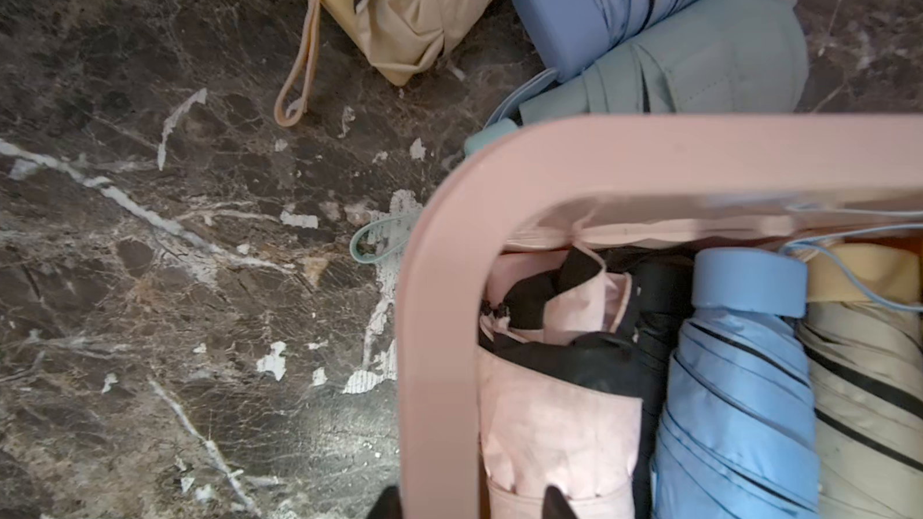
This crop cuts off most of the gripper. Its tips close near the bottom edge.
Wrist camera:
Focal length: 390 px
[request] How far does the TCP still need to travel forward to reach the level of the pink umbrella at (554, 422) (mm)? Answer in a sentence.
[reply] Counting only the direction the gripper points, the pink umbrella at (554, 422) is ahead of the jaw tips by 49mm.
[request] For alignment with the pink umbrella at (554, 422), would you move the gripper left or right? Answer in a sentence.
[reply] With respect to the fingers, the pink umbrella at (554, 422) is located on the right.
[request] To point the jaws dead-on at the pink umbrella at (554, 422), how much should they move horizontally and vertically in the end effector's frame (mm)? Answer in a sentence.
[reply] To center the pink umbrella at (554, 422) on the tool axis, the gripper moves 32mm to the right and 23mm down.
